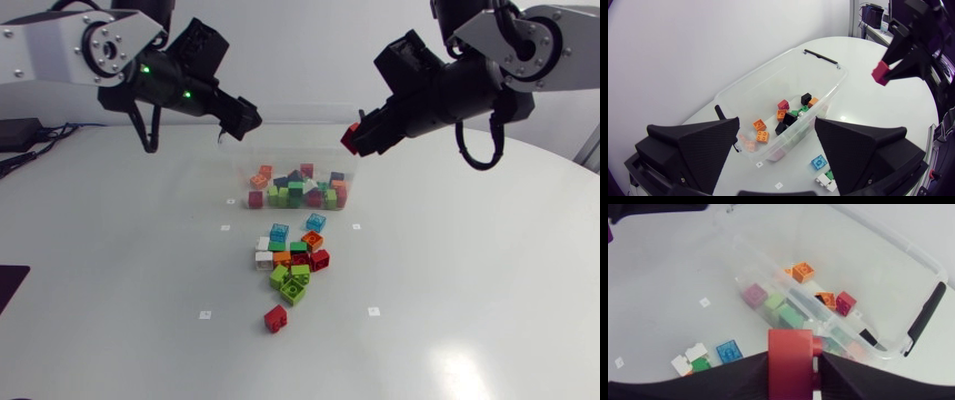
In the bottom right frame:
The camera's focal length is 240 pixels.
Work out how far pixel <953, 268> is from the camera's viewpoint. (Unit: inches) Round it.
19 in
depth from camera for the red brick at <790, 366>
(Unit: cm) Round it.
10 cm
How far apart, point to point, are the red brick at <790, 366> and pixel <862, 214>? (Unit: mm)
291 mm
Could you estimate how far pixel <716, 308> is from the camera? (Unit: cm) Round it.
41 cm
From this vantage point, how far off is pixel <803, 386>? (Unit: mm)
101 mm
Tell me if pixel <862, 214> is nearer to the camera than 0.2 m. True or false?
false
